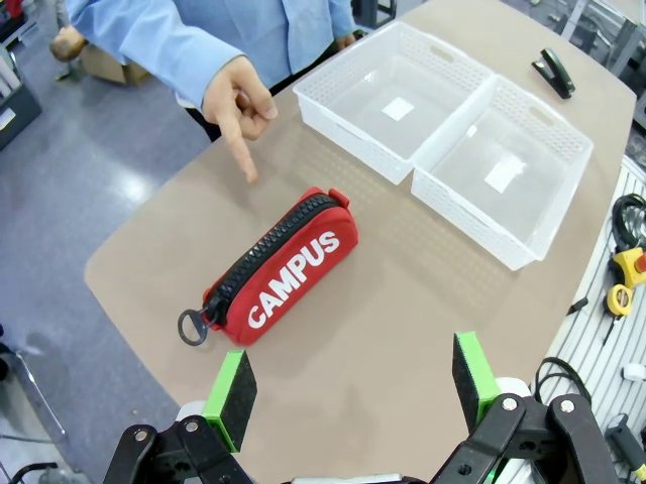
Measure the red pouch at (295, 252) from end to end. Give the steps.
Physical size ≈ 21.4 cm
Opposite edges: (217, 329), (348, 202)
Apparent size = √((348 - 217)² + (329 - 202)²) = 182 px
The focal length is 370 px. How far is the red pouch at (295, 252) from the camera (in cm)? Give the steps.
Distance = focal length · physical size / apparent size = 370 · 21.4 / 182 = 43.5 cm
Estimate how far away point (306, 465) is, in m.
0.384
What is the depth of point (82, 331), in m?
1.341
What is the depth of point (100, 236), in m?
1.526
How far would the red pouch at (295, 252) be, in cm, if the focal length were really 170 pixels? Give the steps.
Distance = focal length · physical size / apparent size = 170 · 21.4 / 182 = 20.0 cm
